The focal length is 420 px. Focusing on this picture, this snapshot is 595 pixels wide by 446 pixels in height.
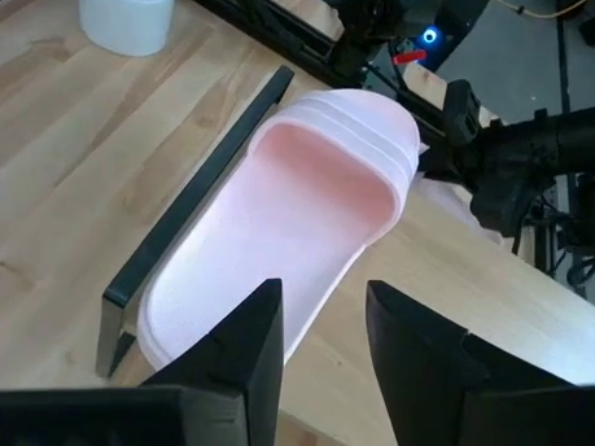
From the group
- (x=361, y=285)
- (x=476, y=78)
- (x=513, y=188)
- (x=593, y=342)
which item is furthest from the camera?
(x=476, y=78)

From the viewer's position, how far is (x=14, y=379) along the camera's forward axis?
299 millimetres

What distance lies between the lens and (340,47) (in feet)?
1.859

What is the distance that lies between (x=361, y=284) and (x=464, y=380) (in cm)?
21.5

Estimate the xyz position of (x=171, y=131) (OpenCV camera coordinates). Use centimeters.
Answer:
(-13.7, -10.0, 45.8)

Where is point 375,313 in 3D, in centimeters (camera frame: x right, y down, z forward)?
(1.7, 2.0, 9.4)

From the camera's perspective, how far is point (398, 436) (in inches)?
3.31

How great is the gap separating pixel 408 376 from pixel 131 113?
0.446 metres

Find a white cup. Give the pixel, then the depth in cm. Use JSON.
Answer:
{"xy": [128, 20], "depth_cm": 45.0}

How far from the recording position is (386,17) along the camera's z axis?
0.496m

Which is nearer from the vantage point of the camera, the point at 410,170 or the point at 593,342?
the point at 410,170

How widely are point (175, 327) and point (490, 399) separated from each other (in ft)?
0.513

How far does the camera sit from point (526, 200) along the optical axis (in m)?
0.384

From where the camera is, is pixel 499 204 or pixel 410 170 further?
pixel 499 204

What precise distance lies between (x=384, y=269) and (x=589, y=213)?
21.4 centimetres

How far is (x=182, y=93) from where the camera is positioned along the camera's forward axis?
49.0cm

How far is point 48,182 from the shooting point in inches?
14.88

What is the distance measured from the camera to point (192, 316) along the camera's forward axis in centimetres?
19.0
